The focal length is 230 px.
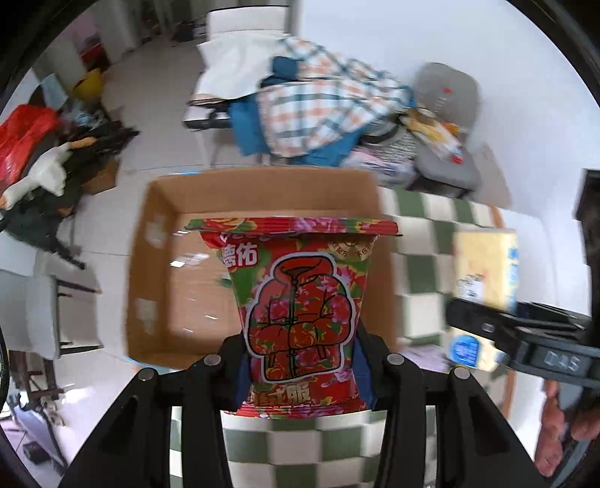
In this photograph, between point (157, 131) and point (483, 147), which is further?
point (157, 131)

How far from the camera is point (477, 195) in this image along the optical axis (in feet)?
2.997

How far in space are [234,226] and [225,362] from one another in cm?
5.0

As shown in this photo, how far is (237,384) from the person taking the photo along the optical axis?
6.9 cm

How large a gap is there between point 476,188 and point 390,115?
1.920 feet

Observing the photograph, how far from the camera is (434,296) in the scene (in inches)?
14.95

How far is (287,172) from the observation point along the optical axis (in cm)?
30.3

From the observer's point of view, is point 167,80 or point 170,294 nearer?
point 170,294

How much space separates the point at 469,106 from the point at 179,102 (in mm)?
2086

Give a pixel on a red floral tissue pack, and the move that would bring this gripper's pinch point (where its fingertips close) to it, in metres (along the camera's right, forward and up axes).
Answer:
[300,304], offset (0.000, -0.044, 0.016)

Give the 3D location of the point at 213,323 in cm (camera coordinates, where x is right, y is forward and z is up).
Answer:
(-13.8, 33.2, -10.6)

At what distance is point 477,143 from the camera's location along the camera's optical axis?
85.8cm

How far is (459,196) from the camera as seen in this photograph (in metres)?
1.007

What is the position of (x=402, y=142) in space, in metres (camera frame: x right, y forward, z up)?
(0.444, 0.864, 0.499)

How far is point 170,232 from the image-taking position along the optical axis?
0.355 metres

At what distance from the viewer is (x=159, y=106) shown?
4.634ft

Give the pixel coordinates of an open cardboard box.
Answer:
[158,263]

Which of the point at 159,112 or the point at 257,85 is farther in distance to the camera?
the point at 159,112

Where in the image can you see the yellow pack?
(484, 270)

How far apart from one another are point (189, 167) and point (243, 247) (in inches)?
57.38
